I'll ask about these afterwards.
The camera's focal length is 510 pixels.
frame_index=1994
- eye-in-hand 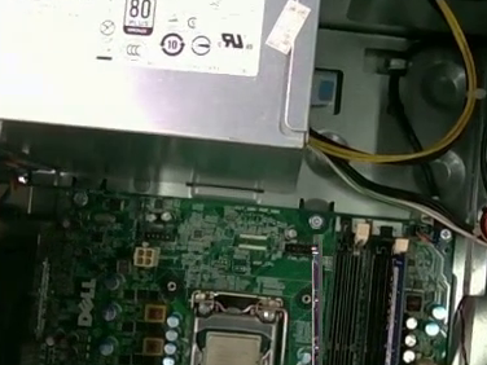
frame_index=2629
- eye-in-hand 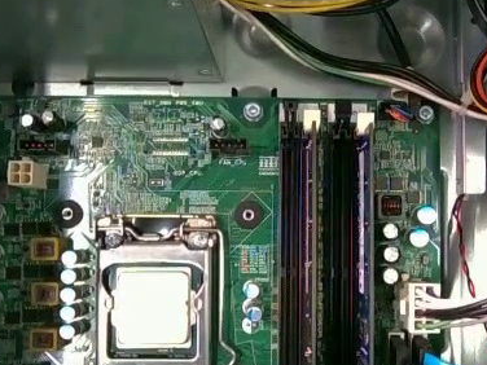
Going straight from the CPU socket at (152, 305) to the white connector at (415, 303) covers 0.10 meters.
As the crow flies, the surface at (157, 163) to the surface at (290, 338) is 0.09 meters.
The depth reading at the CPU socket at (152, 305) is 0.21 meters.
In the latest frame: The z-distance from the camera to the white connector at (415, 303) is 0.18 meters.
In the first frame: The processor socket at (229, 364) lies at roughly 0.27 meters from the camera.
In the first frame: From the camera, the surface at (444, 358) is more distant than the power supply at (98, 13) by 0.11 meters.
